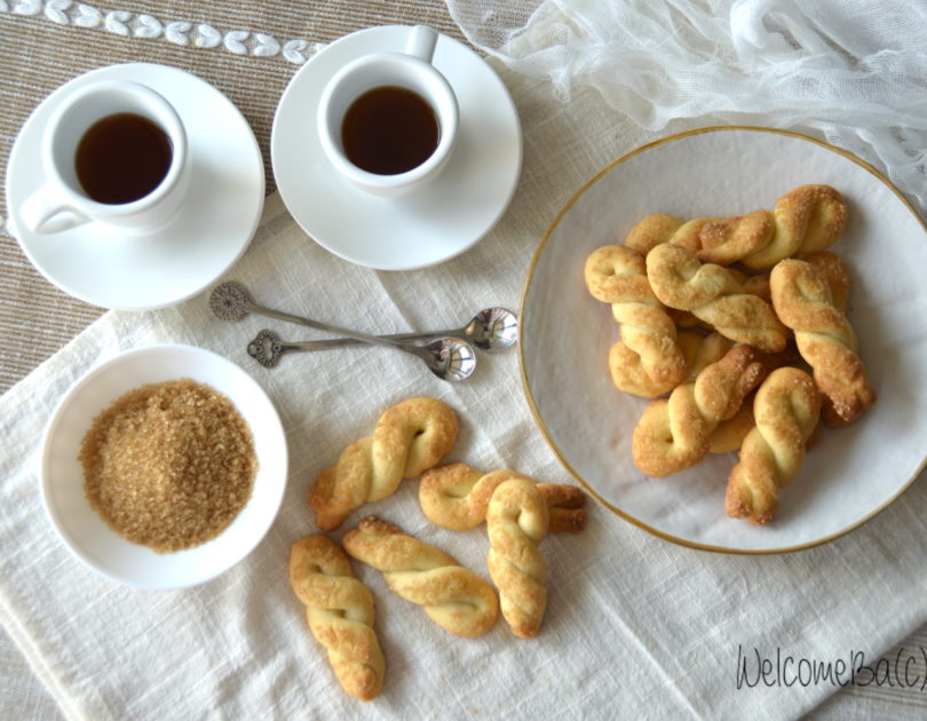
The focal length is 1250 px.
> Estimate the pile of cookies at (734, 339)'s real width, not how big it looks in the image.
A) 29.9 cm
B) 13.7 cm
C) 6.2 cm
B
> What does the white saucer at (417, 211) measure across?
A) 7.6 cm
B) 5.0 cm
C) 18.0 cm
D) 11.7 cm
D
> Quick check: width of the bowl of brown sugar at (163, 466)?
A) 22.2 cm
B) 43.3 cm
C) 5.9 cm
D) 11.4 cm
D
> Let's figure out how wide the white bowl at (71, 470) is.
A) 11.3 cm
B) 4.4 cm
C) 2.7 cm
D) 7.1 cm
A
